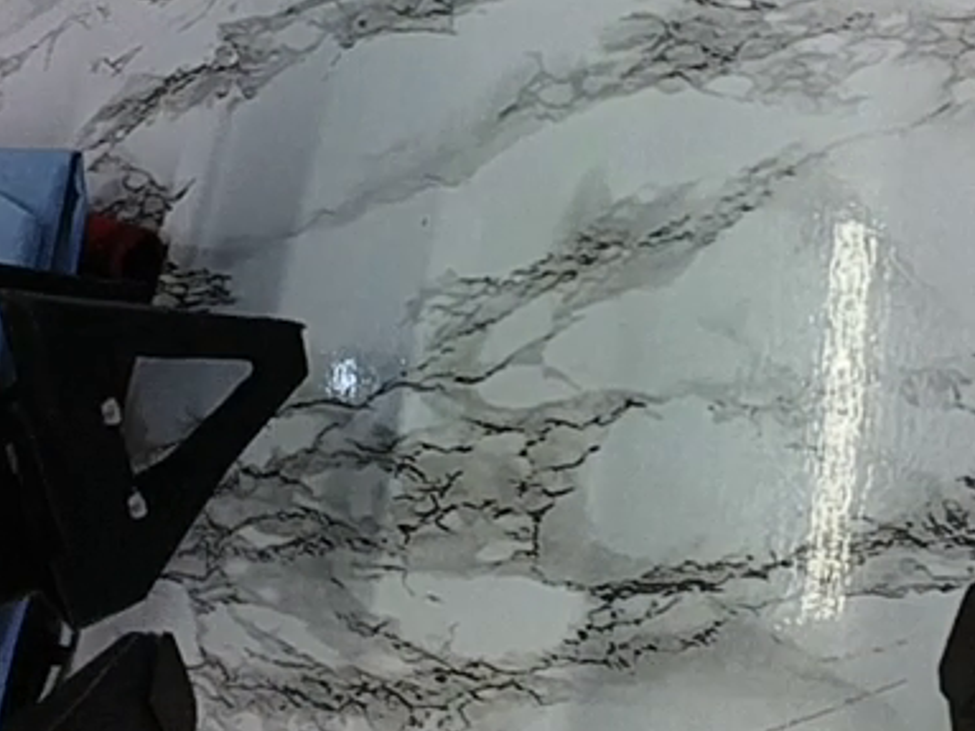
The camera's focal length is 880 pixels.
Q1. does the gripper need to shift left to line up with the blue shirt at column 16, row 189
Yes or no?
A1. yes

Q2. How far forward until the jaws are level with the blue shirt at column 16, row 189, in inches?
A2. roughly 7.8 in

